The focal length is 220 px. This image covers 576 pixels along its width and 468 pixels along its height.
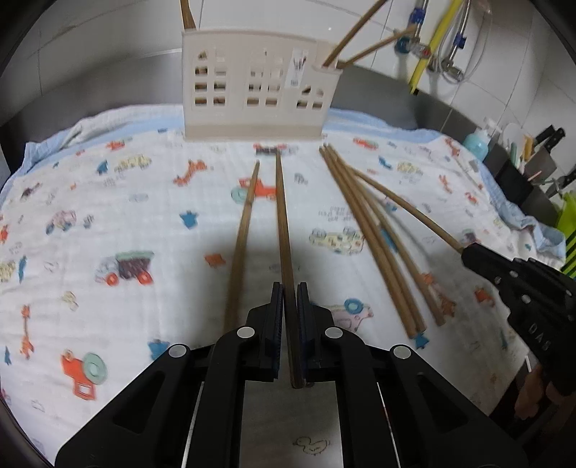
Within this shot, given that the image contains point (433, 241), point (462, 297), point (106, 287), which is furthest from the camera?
point (433, 241)

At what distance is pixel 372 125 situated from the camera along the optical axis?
15.60 inches

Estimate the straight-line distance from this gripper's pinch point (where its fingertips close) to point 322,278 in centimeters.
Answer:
3.6

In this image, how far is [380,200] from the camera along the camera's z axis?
231mm

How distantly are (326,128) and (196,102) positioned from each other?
0.682 ft

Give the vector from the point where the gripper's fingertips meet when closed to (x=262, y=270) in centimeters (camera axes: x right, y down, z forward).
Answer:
(-1.9, -0.8, 2.3)

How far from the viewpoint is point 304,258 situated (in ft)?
0.545

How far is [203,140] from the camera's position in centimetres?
24.5

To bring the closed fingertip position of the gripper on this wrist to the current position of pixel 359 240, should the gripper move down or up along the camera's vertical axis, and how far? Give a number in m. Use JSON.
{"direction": "up", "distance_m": 0.028}

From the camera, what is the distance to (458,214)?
0.848 ft

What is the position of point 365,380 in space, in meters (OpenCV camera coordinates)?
(0.023, 0.046, 0.055)

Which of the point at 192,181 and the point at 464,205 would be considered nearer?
the point at 192,181

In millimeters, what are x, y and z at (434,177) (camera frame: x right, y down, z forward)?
(245, -94, 311)

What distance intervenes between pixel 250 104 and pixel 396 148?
26.6 centimetres

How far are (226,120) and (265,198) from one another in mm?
122

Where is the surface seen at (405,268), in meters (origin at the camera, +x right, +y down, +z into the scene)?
(0.103, 0.032, 0.178)

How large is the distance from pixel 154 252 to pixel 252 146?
170mm

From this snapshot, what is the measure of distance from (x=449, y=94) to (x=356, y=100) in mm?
342

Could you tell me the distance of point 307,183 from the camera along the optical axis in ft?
0.733

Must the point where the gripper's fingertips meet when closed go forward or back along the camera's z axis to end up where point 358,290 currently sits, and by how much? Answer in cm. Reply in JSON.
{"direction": "forward", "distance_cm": 2.6}

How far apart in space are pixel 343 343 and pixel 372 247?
125mm

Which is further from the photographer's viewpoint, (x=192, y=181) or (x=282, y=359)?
(x=192, y=181)

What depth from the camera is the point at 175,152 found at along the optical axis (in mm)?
221

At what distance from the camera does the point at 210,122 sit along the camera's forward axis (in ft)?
0.761

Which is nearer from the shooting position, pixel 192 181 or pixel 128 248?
pixel 128 248

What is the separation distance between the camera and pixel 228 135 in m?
0.250

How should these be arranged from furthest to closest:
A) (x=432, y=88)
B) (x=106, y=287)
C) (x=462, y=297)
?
(x=432, y=88)
(x=462, y=297)
(x=106, y=287)
